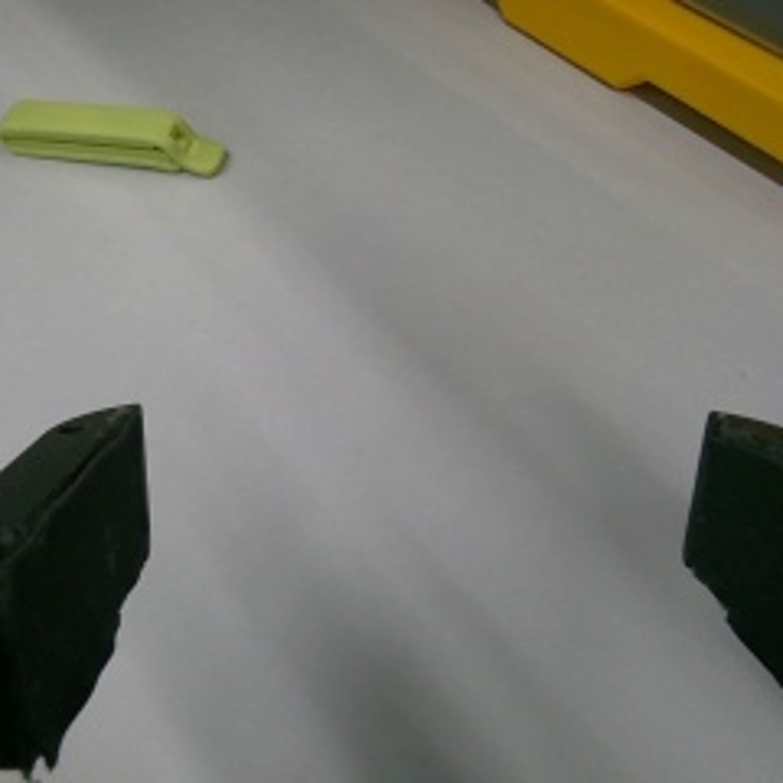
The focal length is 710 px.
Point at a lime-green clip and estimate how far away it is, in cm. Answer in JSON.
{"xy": [138, 138], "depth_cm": 19.7}
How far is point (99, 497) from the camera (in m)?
0.079
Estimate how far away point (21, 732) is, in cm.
6.4
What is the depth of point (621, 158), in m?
0.206
